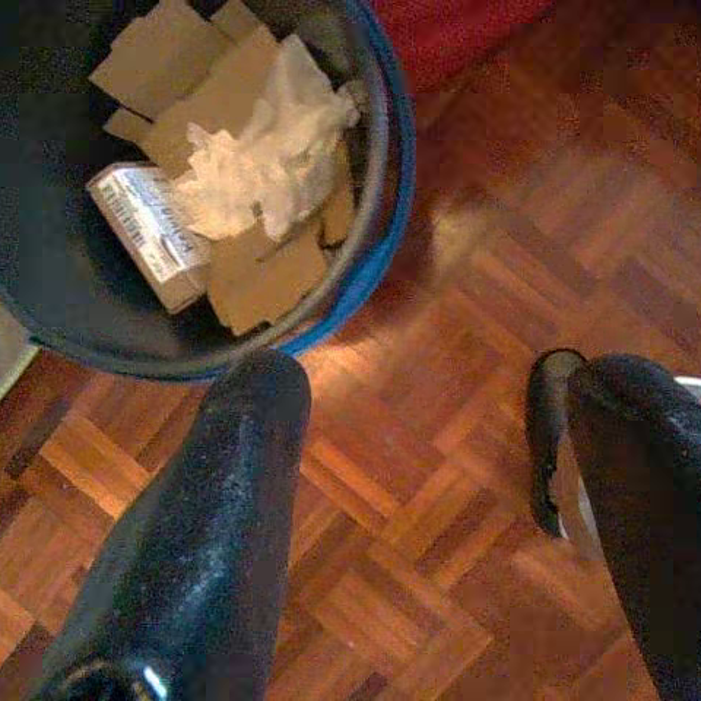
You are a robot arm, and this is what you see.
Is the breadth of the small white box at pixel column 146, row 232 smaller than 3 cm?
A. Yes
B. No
B
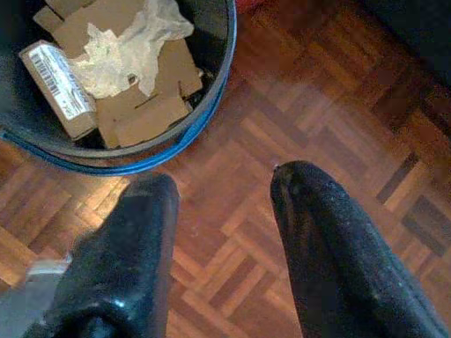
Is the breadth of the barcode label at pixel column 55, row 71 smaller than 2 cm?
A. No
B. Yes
A
